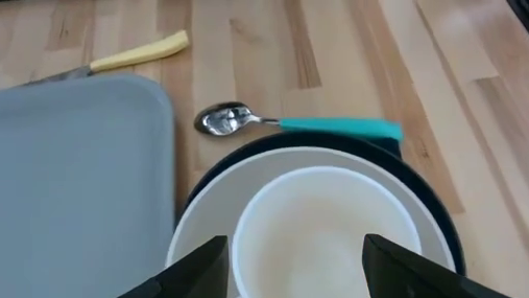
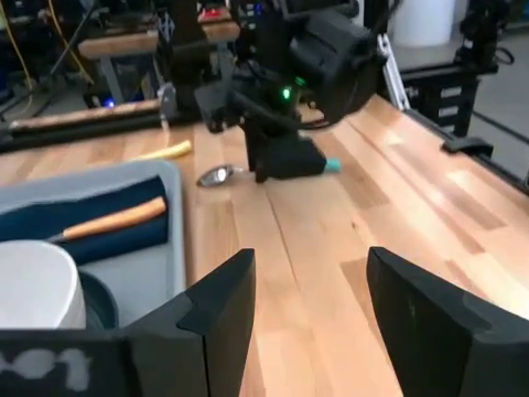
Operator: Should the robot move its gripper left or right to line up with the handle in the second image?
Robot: Left
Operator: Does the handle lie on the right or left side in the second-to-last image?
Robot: Left
